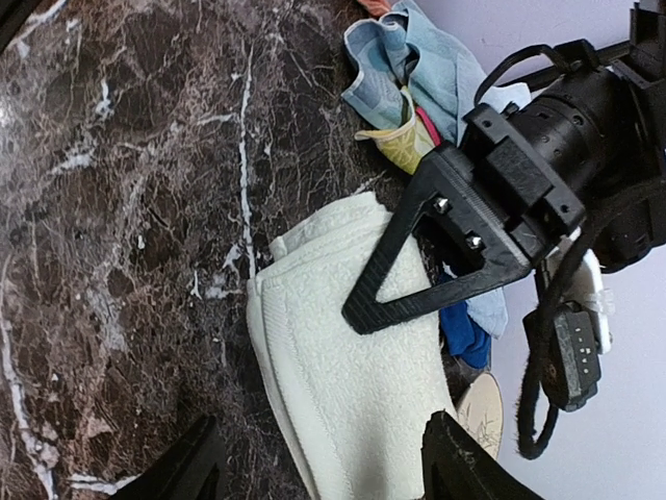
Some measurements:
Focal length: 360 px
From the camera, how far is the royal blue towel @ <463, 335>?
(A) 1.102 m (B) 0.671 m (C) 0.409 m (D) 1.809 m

C

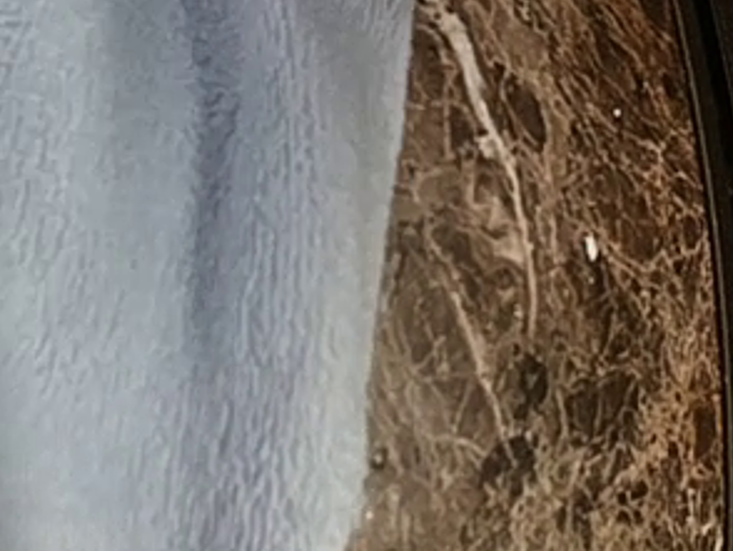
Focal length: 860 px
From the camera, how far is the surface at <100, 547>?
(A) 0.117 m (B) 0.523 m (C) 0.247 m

A

